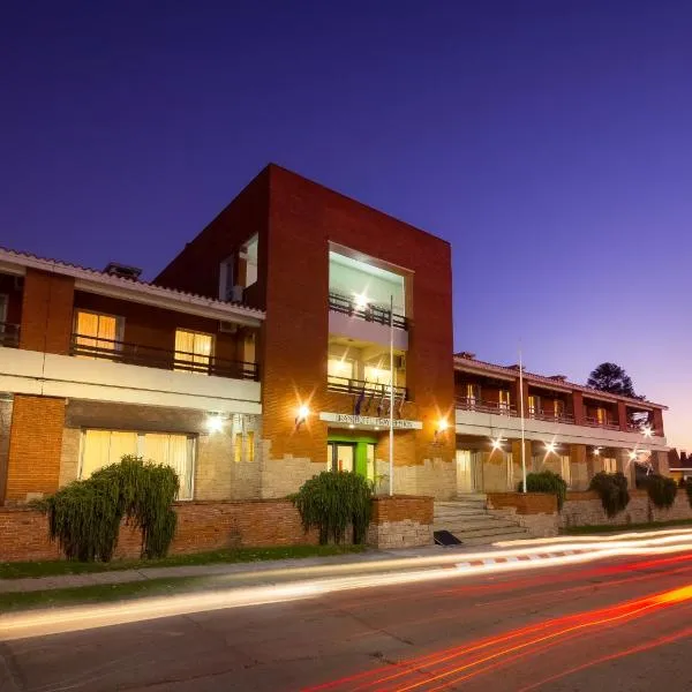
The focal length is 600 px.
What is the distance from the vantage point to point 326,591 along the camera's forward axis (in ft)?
36.1

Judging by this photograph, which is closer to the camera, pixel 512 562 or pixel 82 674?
pixel 82 674

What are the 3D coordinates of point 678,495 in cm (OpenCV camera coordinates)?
(1913, 859, 3422)

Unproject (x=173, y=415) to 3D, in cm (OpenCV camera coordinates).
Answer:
(-602, 244, 2078)

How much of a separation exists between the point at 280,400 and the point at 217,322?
429 centimetres

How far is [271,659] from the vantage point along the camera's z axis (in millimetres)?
6773

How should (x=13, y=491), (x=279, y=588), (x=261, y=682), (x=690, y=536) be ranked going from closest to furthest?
(x=261, y=682), (x=279, y=588), (x=13, y=491), (x=690, y=536)

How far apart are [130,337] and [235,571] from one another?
36.6 ft

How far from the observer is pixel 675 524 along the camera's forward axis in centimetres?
3111

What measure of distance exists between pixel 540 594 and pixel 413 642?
4.42 meters

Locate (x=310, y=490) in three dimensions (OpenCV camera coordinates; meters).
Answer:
(-0.97, 3.99, 16.42)

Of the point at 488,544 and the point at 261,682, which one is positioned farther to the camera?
the point at 488,544

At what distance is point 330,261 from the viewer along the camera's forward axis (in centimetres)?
2556

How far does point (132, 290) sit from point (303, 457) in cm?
804

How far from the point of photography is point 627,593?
11172 mm

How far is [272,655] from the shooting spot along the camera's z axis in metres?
6.90

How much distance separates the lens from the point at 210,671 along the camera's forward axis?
633 centimetres

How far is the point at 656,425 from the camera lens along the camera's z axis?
155 ft

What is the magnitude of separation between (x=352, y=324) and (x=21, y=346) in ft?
39.5

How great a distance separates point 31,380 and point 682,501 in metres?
34.4

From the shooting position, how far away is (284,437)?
2047cm

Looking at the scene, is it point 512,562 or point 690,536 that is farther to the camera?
point 690,536

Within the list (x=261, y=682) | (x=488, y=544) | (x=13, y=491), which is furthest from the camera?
(x=488, y=544)
